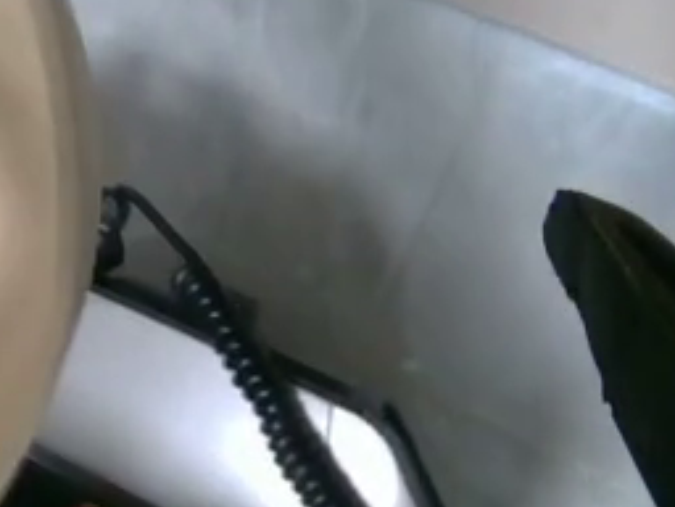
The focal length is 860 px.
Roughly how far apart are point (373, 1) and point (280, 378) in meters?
0.36

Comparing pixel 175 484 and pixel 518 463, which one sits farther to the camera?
pixel 518 463

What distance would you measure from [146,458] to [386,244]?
0.30 meters

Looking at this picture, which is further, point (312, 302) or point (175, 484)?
point (312, 302)

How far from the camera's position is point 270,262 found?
68.4cm

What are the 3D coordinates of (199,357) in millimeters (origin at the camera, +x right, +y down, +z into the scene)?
(-70, 52, 426)

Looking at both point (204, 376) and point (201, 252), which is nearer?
point (204, 376)

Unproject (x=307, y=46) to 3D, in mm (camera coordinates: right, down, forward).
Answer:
(-26, -162, 678)

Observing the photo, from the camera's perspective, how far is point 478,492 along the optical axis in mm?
683

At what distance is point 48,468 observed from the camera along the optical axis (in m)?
0.45

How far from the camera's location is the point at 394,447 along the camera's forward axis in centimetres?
43.9

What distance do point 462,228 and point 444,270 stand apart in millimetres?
34

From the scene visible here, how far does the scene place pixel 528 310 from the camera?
0.68m

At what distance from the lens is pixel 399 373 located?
683 mm

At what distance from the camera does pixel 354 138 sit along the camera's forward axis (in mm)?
680

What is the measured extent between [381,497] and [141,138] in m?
0.37

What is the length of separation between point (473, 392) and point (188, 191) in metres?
0.27

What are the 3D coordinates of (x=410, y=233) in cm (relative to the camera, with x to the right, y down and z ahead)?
(5.1, -1.5, 68.0)

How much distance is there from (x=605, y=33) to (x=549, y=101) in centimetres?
12.6

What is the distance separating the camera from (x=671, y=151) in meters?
0.67

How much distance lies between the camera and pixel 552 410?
2.230 feet
